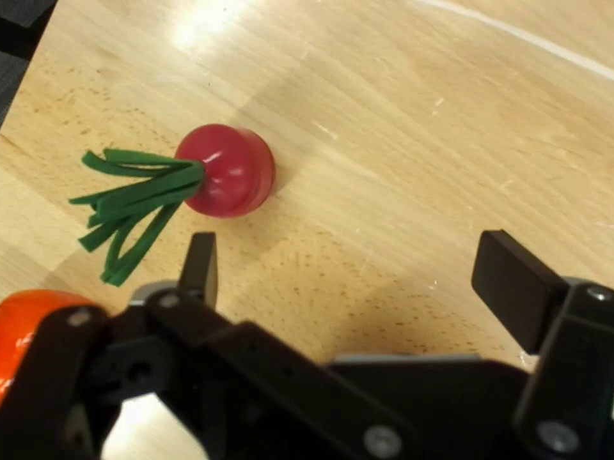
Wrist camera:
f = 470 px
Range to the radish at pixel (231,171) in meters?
I'd estimate 0.229 metres.
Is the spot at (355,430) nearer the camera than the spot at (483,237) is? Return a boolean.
true
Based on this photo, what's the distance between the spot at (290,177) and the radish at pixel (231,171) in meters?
Estimated: 0.057 metres.
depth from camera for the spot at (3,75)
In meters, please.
Around 1.233 metres.
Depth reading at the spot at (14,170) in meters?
That's 0.307 metres.
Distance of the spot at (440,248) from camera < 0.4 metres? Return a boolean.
true
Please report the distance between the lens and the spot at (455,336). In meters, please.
0.273 metres.
